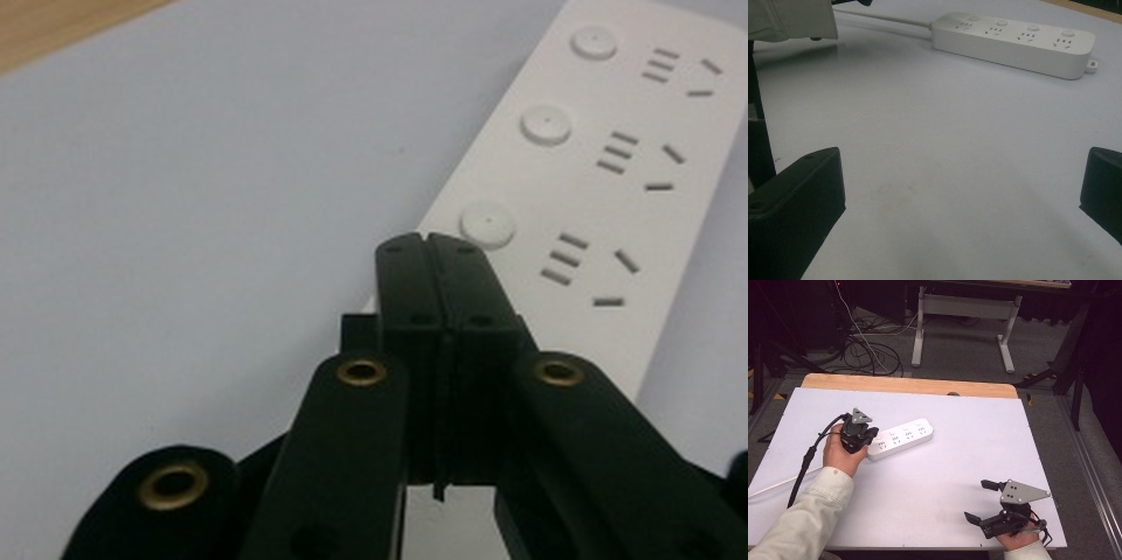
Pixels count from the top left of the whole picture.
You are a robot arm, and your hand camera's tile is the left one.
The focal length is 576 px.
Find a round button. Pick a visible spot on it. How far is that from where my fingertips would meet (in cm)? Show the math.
Where the fingertips would meet: pixel (408, 284), depth ≈ 10.8 cm
Round button: pixel (490, 225), depth ≈ 15.5 cm
Forward = object depth - fingertip depth = 15.5 - 10.8 = 4.7 cm
Right of the fingertips ≈ 2.4 cm
Down from the fingertips ≈ -1.8 cm
Distance = sqrt(forward^2 + right^2 + down^2) = sqrt(4.7^2 + 2.4^2 + (-1.8)^2) = 5.6 cm
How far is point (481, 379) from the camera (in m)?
0.084
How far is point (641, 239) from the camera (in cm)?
15.2
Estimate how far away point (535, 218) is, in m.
0.157
